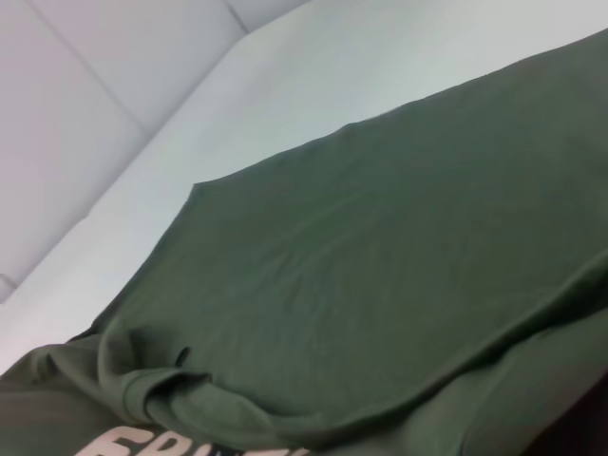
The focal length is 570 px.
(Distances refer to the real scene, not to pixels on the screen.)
The distance of point column 138, row 219 from point column 381, row 234 is about 49.8 centimeters.
The estimated depth of point column 381, row 234 from the camera is 42.7 centimeters.
The picture puts point column 138, row 219 at a depth of 82.6 centimeters.
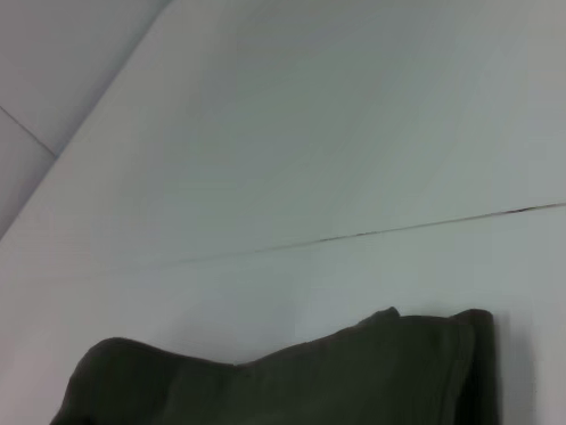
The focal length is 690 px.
The distance of point column 358, row 29 from point column 359, row 280 is about 32.8 centimeters.
The estimated depth of point column 358, row 29 from the camera is 67.1 centimeters.
The picture puts point column 530, row 416 at a depth of 30.5 centimeters.
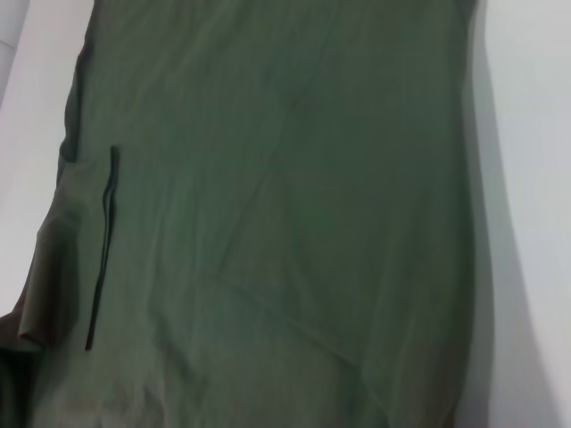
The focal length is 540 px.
The distance of point column 343, row 358 from point column 434, row 42 is about 15.5 centimeters.
The estimated depth of point column 550, row 191 from the camera is 20.5 centimeters.
The picture puts point column 487, row 78 at a depth of 23.7 centimeters.
